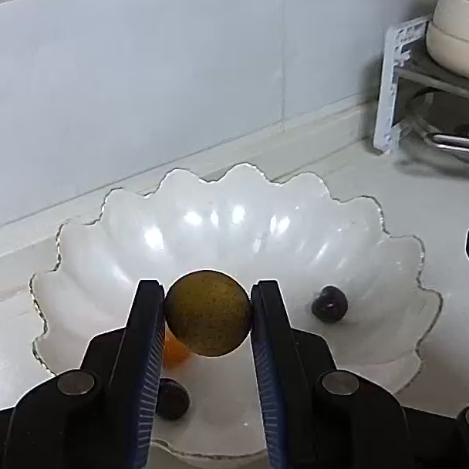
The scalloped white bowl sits 42.8cm from the camera.
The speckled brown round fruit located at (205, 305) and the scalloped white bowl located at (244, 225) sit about 32.0cm from each other.
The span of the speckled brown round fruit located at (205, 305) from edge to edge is 2.2cm.
